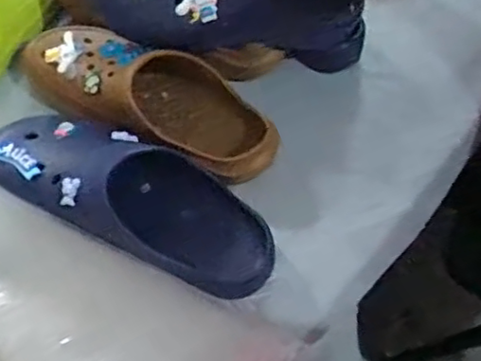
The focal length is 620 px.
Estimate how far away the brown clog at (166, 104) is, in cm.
67.9
